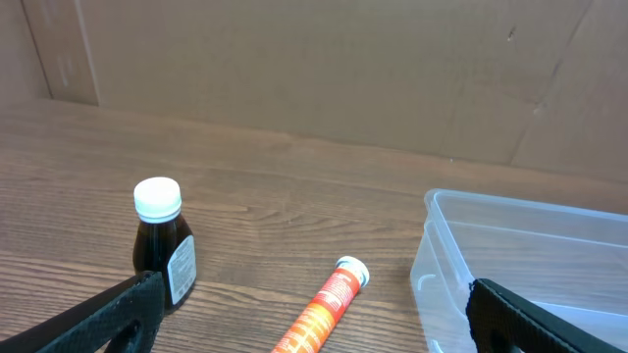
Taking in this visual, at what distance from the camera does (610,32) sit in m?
0.504

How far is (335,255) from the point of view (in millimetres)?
346

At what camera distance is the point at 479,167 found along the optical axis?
0.601m

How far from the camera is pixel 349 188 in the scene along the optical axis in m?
0.472

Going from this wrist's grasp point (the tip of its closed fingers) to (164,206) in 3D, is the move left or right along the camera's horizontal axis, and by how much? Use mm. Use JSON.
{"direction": "left", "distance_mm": 103}

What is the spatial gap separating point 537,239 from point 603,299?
4.71 inches

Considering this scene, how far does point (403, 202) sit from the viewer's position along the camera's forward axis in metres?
0.459

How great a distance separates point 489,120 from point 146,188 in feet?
1.905

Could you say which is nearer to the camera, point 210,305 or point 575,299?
point 210,305

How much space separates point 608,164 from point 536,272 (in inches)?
18.07

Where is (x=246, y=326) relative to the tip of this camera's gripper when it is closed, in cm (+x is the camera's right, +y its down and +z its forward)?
(-5.5, 8.8, 16.5)

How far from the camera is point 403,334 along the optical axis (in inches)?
10.70

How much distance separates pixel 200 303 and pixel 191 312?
0.034 ft

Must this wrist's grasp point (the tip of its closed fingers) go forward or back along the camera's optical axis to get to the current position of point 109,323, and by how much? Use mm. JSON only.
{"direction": "back", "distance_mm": 25}

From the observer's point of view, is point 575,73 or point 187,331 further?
point 575,73

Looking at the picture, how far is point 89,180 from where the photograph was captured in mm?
402

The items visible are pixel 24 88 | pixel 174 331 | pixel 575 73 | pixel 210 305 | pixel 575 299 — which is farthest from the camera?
pixel 24 88

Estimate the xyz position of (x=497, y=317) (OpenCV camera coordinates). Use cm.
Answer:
(4.6, 3.5, 8.0)

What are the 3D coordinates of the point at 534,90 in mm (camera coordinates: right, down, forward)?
(384, -153, 554)

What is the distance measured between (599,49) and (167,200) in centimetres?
67.8

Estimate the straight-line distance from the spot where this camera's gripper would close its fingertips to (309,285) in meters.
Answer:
0.221

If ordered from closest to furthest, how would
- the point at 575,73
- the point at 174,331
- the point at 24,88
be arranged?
the point at 174,331, the point at 575,73, the point at 24,88

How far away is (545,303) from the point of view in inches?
12.98

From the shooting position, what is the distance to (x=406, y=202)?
46.0 centimetres

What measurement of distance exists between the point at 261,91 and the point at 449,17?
33.7 cm

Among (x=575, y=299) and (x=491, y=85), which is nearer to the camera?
(x=575, y=299)

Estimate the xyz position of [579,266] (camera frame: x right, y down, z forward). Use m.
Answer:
(0.272, 0.091, 0.324)
